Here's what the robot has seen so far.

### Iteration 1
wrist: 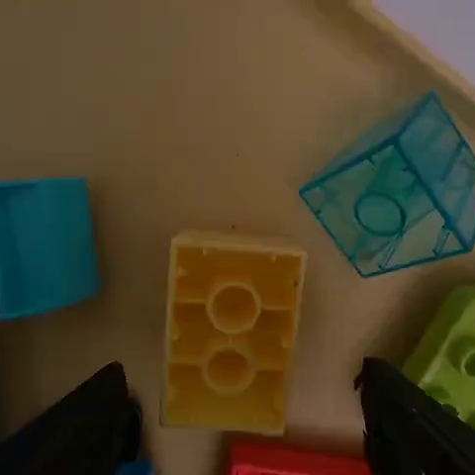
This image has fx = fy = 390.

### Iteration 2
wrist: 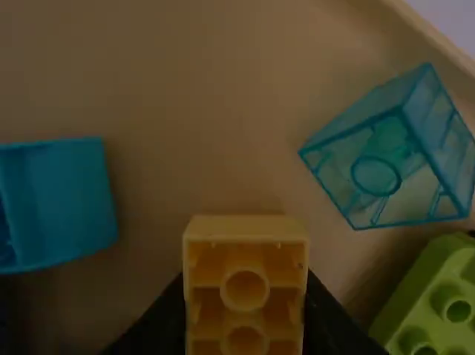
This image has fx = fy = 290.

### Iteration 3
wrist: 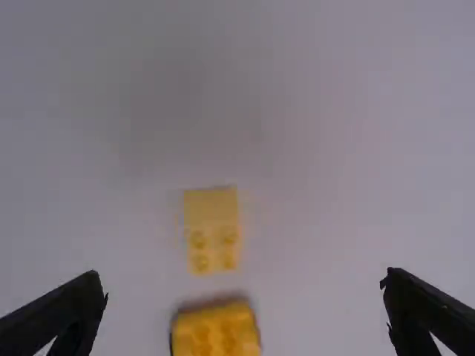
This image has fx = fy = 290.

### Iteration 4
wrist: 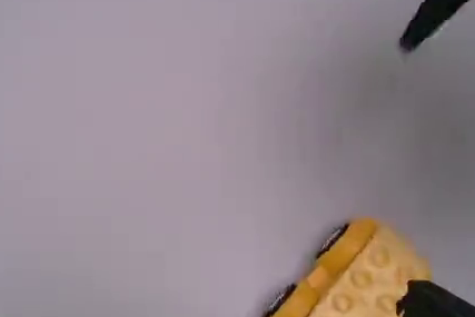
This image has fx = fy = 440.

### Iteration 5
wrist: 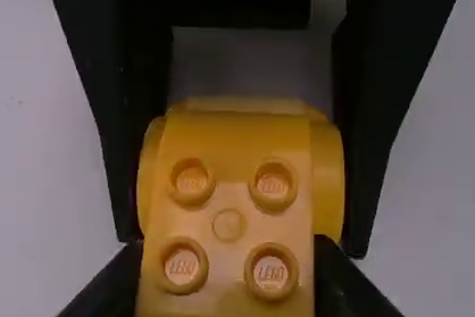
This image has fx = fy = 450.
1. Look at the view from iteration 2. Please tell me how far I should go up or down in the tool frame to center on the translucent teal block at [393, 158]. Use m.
up 0.044 m
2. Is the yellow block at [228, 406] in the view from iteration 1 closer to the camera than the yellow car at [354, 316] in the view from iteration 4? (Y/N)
Y
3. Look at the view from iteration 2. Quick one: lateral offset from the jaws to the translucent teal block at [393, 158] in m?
right 0.040 m
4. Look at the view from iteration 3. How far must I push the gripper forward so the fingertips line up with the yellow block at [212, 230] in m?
around 0.068 m
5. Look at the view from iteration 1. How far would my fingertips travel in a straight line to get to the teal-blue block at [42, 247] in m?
around 0.060 m
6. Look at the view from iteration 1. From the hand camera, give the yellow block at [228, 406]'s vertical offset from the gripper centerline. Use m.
down 0.008 m
